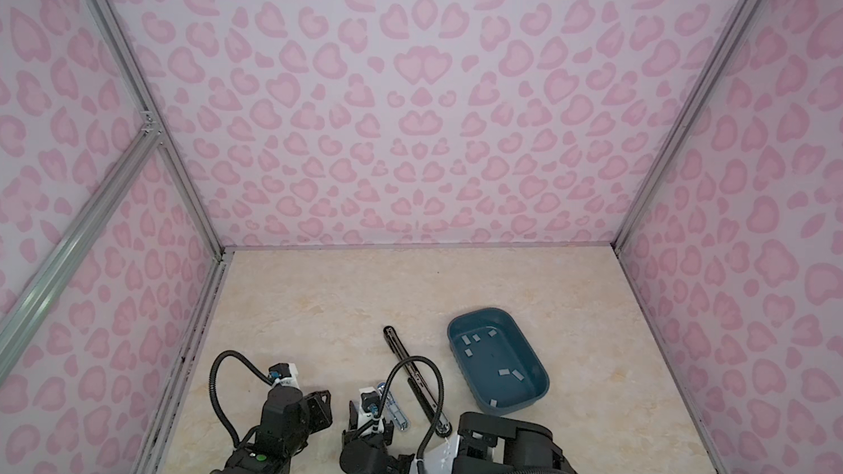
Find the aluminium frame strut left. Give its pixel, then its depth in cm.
(144, 135), 91.1 cm
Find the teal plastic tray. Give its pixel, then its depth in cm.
(487, 335), 103.1 cm
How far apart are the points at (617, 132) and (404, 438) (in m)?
0.856
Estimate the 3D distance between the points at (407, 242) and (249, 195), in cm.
46.2
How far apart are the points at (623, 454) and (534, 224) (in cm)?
63.3
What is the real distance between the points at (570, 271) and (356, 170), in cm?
65.4
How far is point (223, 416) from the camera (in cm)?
65.4
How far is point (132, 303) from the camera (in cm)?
90.6
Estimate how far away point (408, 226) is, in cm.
121.6
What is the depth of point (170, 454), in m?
0.871
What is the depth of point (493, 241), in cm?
126.0
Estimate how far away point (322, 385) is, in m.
0.953
